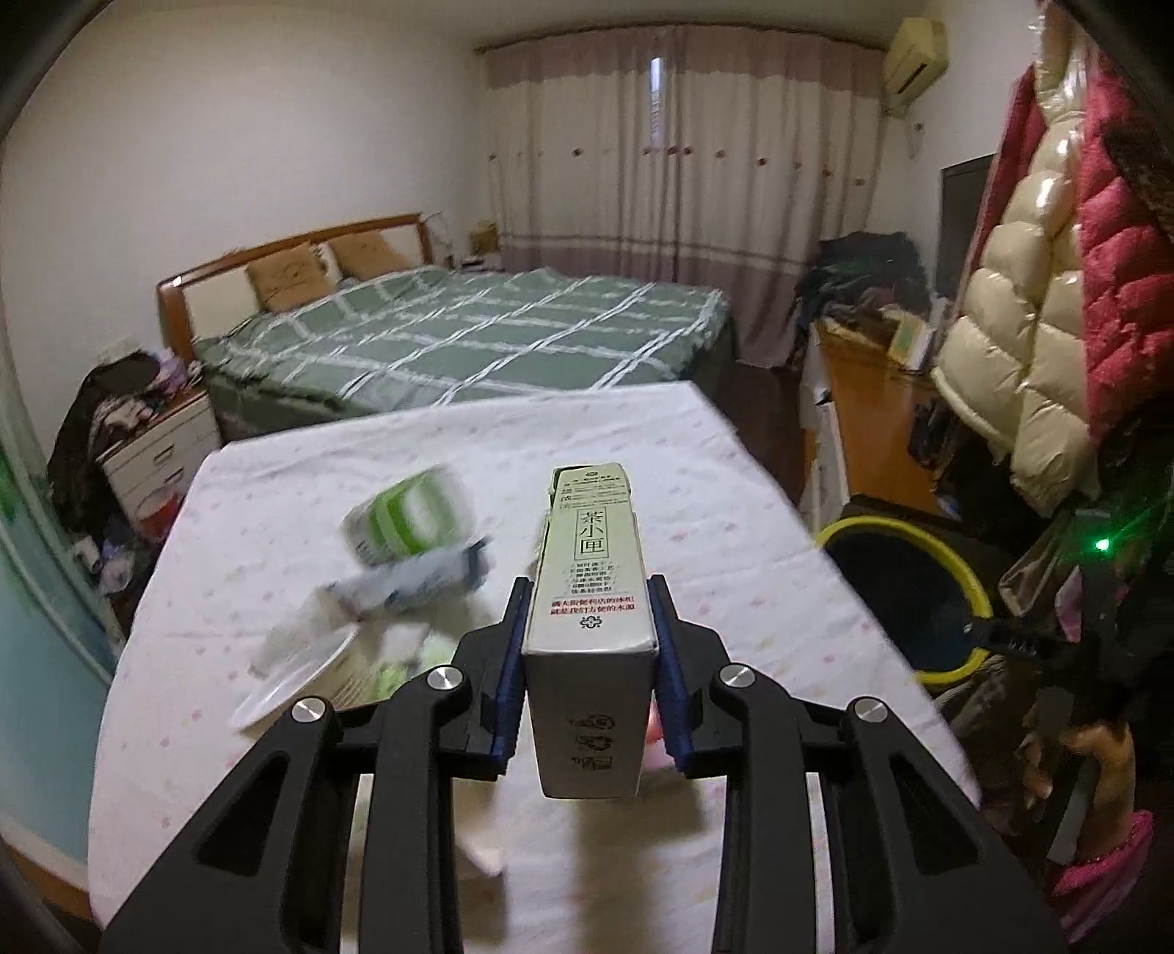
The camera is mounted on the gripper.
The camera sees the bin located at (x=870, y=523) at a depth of 44.8 cm.
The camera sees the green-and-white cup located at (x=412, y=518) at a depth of 24.3 cm.
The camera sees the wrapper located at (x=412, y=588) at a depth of 22.2 cm.
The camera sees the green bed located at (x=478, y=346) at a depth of 135.7 cm.
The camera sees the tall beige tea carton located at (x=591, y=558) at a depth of 12.9 cm.
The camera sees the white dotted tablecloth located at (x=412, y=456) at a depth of 45.6 cm.
